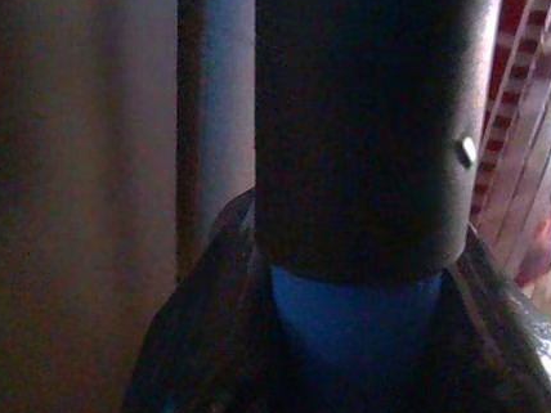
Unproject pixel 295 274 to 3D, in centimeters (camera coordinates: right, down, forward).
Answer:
(0.2, 0.8, 6.1)

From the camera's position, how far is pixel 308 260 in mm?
59

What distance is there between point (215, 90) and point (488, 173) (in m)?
0.40

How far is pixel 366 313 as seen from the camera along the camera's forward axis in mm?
61

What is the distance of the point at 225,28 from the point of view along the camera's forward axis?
61.9cm

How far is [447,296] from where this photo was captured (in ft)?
0.21

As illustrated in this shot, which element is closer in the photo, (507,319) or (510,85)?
(507,319)

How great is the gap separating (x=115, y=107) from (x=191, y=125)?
123mm

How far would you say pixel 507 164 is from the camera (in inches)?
14.24

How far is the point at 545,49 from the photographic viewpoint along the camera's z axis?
0.32 m

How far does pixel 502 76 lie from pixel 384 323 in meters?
0.32

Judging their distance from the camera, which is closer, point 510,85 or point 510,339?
point 510,339

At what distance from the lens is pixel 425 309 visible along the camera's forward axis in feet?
0.21

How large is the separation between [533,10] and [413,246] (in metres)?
0.32

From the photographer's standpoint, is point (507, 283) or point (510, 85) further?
point (510, 85)

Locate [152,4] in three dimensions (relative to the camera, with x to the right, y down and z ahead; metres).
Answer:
(-0.118, -0.194, 0.498)

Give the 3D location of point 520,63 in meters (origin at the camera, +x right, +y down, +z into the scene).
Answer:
(0.158, -0.092, 0.325)

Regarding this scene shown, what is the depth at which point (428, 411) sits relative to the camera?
0.222 feet

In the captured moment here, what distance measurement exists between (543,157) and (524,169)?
0.03m

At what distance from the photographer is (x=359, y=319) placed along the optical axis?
6.1 centimetres
